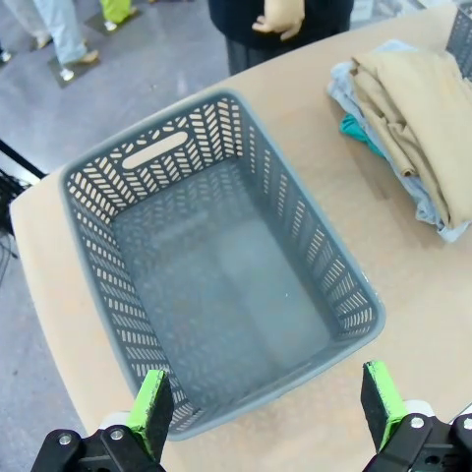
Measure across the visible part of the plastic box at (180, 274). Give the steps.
Actual span ≈ 22.2 cm
Edges: (101, 319), (313, 201)
Apparent span = √((313 - 101)² + (319 - 201)²) = 243 px
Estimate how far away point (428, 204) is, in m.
0.400
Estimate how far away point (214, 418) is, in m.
0.261
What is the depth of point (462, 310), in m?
0.398
